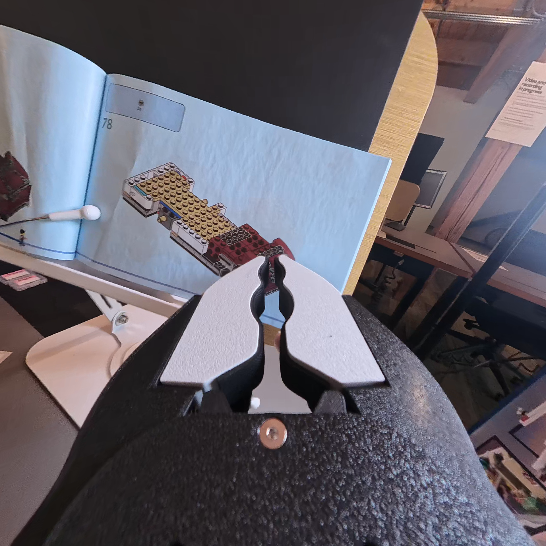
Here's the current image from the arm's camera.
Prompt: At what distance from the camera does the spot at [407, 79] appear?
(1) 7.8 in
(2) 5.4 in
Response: (2)

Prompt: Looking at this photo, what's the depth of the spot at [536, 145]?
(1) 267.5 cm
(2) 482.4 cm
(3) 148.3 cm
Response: (1)

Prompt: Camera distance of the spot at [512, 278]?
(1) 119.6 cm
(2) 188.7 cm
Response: (1)

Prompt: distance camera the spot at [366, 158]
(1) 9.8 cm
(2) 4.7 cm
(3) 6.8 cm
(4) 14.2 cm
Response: (4)

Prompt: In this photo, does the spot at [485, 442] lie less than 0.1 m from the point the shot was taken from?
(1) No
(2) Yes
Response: (1)

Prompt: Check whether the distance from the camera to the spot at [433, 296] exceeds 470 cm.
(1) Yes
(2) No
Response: (2)

